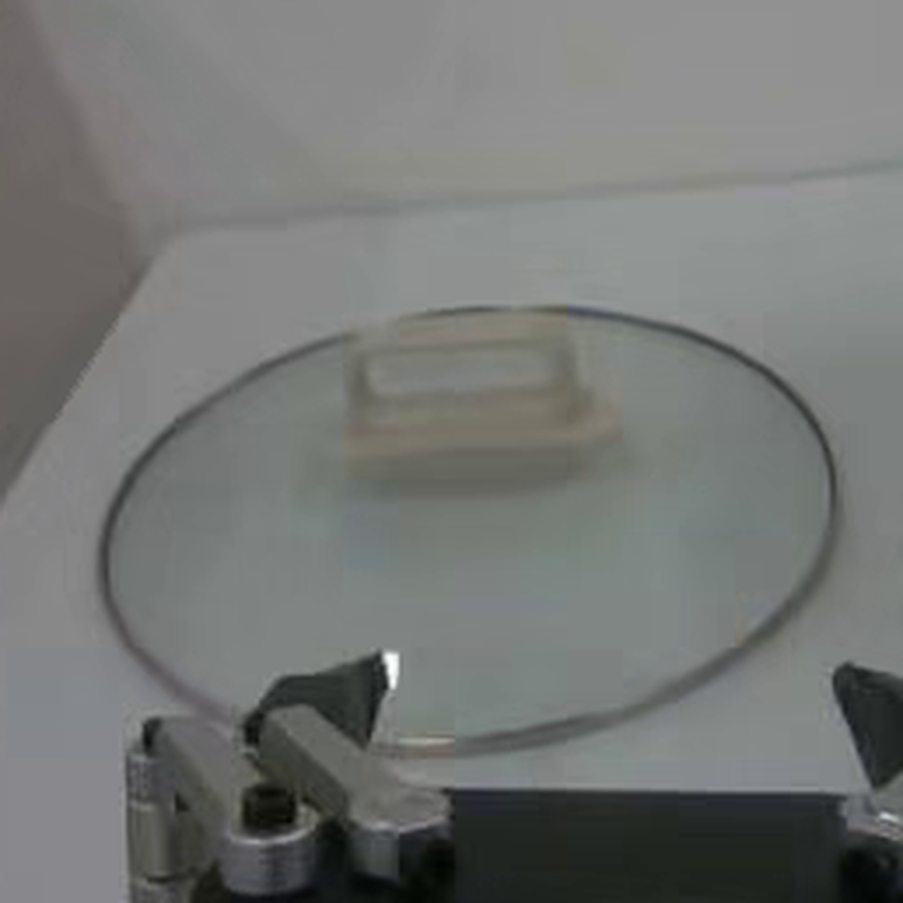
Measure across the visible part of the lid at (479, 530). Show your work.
Real size ~ 27.7 cm
Edge pixels: (106, 530), (834, 530)
Size in the image = 834 - 106 = 728 px
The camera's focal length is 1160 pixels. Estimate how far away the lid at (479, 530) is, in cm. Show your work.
Depth = focal length * real size / size in the image = 1160 * 27.7 / 728 = 44.1 cm
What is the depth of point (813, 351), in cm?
52.8
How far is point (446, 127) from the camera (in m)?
0.683
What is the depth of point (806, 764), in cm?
33.2
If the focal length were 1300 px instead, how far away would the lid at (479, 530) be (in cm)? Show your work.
Depth = focal length * real size / size in the image = 1300 * 27.7 / 728 = 49.5 cm
